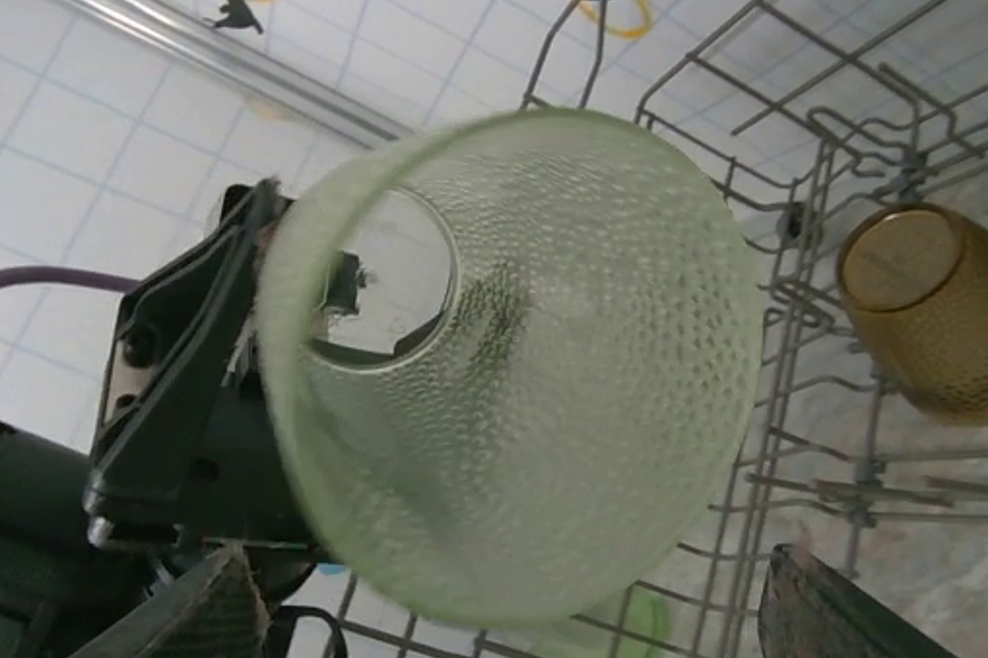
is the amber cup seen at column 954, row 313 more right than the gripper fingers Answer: Yes
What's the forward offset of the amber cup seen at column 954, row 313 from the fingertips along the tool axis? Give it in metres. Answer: 0.177 m
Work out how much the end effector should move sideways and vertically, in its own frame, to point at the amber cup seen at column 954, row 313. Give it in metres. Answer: Right 0.163 m, down 0.047 m
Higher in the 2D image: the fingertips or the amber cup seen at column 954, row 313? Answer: The amber cup seen at column 954, row 313
